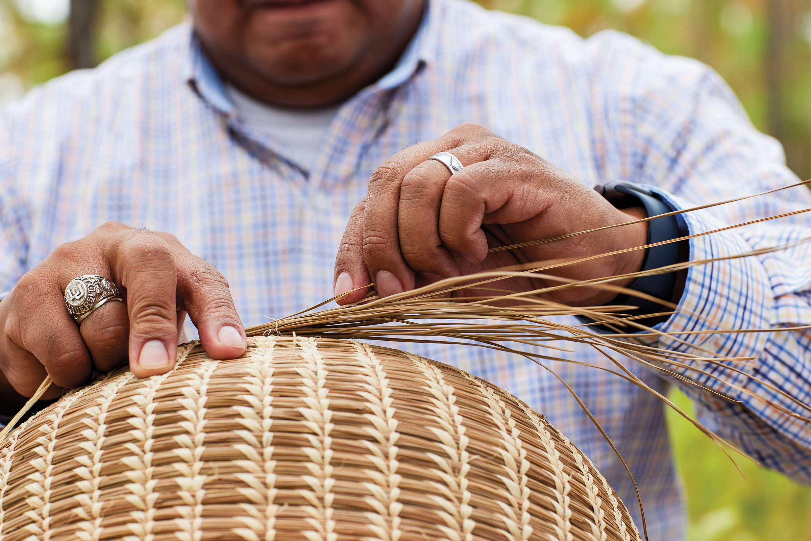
what depth is the smartwatch at [651, 254] at
Answer:
23.0 inches
what depth is point [546, 231] at
Answer:
21.0 inches
what depth is the silver class ring at [88, 295] at
Answer:
19.7 inches
what depth is point [166, 69] at
Answer:
34.1 inches
what depth is point [695, 149] at
Answer:
30.5 inches
what depth is point [526, 65] at
Answer:
33.3 inches
